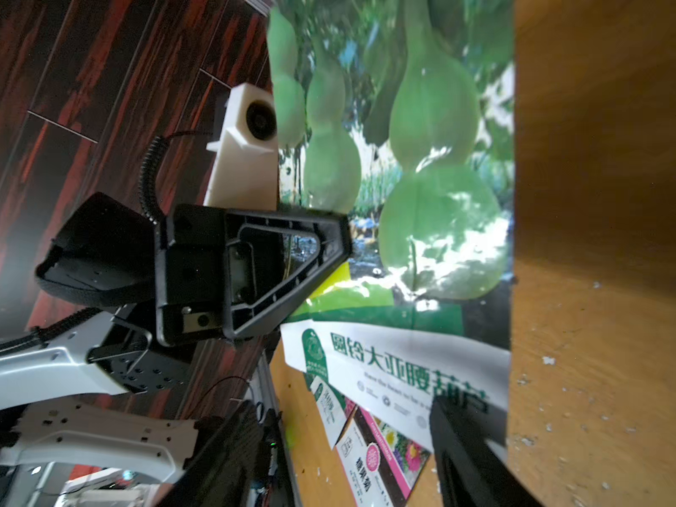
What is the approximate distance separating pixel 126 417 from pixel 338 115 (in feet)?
1.519

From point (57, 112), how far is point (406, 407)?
0.800 m

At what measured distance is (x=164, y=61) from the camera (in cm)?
60.0

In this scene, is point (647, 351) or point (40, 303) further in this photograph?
point (40, 303)

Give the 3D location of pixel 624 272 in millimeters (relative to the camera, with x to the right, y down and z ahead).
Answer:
(181, 11, 180)

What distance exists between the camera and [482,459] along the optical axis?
6.3 centimetres

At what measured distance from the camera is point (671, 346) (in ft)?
0.503

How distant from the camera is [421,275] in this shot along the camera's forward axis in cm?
8.7

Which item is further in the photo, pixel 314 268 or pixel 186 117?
pixel 186 117

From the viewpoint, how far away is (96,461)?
1.156 feet

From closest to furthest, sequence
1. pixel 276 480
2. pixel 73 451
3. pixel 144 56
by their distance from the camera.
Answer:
pixel 73 451, pixel 276 480, pixel 144 56

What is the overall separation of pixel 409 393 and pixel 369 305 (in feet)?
0.101

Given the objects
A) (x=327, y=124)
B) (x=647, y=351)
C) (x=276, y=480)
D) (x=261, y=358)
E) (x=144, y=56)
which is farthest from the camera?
(x=261, y=358)

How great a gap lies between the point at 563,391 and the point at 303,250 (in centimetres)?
19.1

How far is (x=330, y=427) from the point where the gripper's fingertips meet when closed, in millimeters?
342

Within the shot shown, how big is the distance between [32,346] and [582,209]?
1.509ft

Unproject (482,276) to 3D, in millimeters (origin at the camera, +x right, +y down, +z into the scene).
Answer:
(37, 6, 73)

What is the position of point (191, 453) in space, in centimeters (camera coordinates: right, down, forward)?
(-21.0, 26.6, 40.4)

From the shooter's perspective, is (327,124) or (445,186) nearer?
(445,186)

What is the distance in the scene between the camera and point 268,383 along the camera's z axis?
669mm

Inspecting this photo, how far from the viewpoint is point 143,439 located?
378 millimetres

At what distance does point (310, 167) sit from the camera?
124 mm

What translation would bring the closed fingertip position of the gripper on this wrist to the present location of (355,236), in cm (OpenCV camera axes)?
(0.7, -5.6, 1.1)

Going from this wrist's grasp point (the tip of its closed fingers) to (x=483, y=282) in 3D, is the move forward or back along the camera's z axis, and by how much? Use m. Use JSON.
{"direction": "back", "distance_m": 0.022}

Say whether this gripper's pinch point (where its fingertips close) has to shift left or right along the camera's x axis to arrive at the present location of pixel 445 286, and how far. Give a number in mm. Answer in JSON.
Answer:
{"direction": "right", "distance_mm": 31}

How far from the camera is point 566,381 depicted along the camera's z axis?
0.187 metres

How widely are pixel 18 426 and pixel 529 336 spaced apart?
51.7 cm
